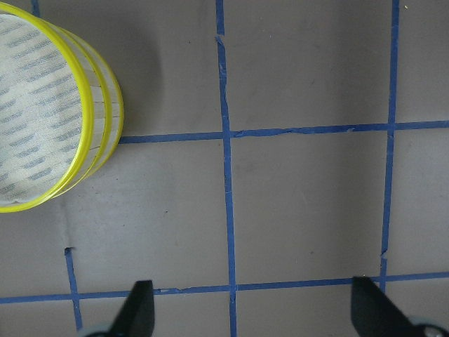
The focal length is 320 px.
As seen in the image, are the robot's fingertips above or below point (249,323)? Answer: above
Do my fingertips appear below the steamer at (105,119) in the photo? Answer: yes
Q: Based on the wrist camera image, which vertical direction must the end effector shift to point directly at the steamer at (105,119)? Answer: up
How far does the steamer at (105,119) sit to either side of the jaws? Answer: left by 0.151 meters
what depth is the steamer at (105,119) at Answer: 0.373 meters
